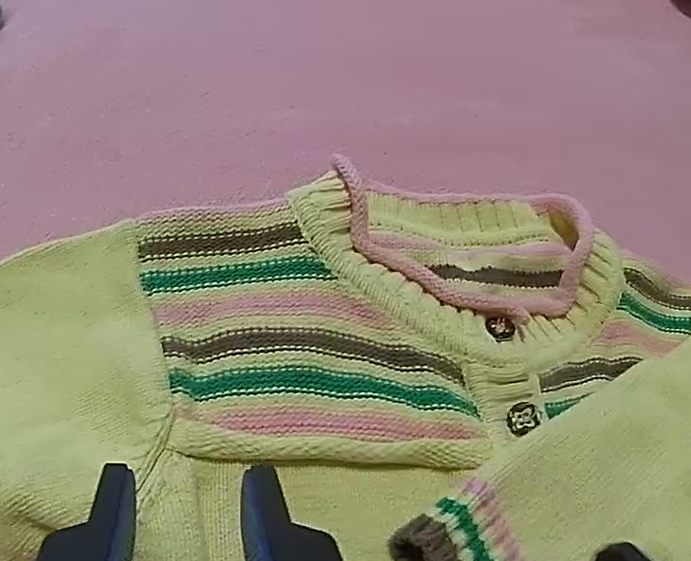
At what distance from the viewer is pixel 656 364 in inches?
9.37

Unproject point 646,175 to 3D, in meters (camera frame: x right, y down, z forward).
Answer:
(0.214, -0.074, 0.364)

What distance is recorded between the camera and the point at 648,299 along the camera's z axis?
26.0cm

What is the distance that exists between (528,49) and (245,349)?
0.36 meters

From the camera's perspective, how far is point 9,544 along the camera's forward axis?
134 mm

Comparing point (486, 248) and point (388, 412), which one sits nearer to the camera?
point (388, 412)

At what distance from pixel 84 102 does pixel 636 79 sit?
1.518 feet

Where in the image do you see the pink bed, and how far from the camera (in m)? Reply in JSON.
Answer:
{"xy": [228, 6], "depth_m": 0.363}

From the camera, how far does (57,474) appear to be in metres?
0.14

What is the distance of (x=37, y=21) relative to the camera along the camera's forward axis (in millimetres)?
319

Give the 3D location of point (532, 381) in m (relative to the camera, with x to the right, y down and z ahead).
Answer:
(0.075, 0.037, 0.219)

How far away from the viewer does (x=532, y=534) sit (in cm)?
17.0

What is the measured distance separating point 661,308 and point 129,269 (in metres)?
0.24

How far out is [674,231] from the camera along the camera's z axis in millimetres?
334

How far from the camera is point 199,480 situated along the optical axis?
0.16 metres

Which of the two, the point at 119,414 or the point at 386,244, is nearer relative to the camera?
the point at 119,414

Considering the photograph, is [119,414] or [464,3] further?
[464,3]

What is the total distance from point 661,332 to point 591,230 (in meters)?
0.06

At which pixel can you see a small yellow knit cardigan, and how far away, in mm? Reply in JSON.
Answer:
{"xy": [304, 377], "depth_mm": 193}
